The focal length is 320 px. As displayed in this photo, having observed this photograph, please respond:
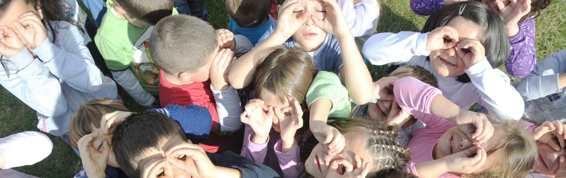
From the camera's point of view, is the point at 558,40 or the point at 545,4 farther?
the point at 558,40

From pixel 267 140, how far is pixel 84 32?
2.41m

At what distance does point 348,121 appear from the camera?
237 centimetres

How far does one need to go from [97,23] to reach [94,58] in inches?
15.2

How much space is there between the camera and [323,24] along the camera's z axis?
2.46 metres

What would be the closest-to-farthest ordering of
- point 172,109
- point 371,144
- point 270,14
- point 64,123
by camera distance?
1. point 371,144
2. point 172,109
3. point 64,123
4. point 270,14

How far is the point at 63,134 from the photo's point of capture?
306 cm

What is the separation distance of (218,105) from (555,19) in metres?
4.21

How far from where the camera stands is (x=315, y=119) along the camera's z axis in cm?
216

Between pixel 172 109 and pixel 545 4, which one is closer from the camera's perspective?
pixel 172 109

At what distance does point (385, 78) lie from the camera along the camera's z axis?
2631 mm

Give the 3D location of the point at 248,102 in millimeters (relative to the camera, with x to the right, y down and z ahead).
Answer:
(-277, 111, 2524)

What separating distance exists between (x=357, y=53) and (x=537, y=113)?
6.53 ft

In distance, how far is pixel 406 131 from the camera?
272 centimetres

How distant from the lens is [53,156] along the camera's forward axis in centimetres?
367

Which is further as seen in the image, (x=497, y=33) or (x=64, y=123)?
(x=64, y=123)

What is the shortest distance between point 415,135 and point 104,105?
2557 millimetres

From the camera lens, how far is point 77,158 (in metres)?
3.69

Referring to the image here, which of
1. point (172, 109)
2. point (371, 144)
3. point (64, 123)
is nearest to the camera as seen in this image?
point (371, 144)

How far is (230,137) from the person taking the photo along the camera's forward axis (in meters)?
3.07

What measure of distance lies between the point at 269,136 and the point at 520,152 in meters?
1.74

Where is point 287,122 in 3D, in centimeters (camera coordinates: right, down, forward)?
(3, 24, 228)

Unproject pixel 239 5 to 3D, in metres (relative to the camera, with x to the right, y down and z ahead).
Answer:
(-0.39, -0.75, 2.85)
